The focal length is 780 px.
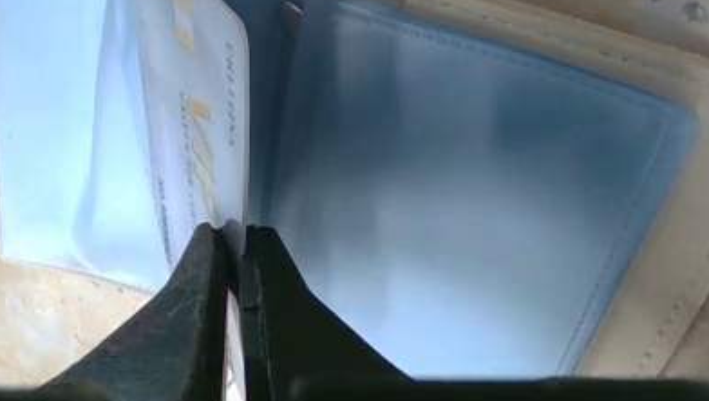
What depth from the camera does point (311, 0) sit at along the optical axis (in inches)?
5.29

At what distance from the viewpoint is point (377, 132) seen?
0.14m

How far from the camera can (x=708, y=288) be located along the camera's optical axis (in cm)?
13.5

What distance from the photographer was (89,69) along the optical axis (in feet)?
0.51

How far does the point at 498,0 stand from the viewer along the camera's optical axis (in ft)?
0.41

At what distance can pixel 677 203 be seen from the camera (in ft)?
0.42

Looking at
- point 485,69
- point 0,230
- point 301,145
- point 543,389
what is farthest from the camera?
point 0,230

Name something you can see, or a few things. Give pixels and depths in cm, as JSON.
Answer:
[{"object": "holder", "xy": [505, 168], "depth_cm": 13.3}, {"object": "card", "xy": [192, 96], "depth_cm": 13.5}]

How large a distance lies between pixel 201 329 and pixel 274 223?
67 millimetres

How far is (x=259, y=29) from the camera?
0.463ft

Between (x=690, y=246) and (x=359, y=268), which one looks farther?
(x=359, y=268)

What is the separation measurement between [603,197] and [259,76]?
6.4 cm

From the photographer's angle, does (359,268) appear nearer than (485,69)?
No

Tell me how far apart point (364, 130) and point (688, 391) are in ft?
0.35

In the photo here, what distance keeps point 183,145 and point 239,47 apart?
0.102 ft

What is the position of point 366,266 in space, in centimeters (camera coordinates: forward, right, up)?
(15.6, 0.2, -1.3)

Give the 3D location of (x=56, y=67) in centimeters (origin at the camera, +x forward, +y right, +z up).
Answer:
(15.8, -6.3, 2.8)

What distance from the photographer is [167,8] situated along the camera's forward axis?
0.13m
